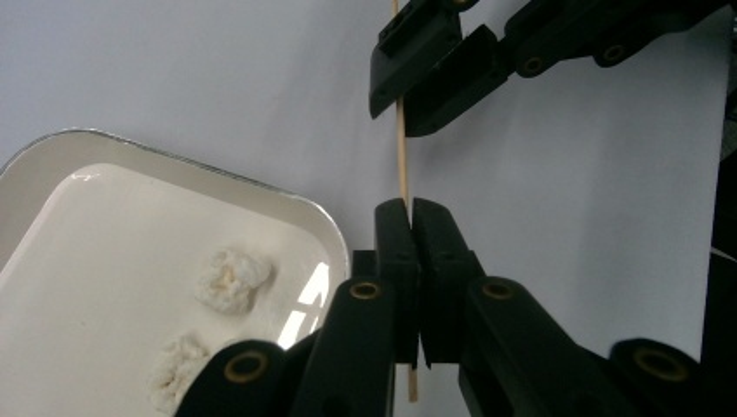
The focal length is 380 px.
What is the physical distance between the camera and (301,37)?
186 mm

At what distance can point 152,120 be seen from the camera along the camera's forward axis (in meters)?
0.18

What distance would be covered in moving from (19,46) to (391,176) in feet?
0.69

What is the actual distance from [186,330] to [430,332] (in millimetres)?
108

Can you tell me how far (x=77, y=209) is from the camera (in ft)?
0.53

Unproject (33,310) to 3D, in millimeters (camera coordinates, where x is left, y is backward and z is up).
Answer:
(134, -150, -41)

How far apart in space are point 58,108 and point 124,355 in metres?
0.13

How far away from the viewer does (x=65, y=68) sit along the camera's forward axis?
0.19 meters

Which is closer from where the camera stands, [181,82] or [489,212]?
[489,212]

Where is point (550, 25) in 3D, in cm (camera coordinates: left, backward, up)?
(-5.3, -10.8, 5.3)

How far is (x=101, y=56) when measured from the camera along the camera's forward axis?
0.627ft

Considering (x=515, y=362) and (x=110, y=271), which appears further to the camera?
(x=110, y=271)

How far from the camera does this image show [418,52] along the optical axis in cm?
11.1

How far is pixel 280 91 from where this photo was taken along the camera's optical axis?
6.96 inches

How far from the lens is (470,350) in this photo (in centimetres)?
7.2

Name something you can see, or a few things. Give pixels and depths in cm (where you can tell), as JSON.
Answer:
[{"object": "white tray", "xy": [287, 204], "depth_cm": 14.4}, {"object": "thin wooden skewer", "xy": [400, 148]}]

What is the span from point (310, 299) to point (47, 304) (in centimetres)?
10.7

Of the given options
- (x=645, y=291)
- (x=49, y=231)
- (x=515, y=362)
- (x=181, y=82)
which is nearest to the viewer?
(x=515, y=362)
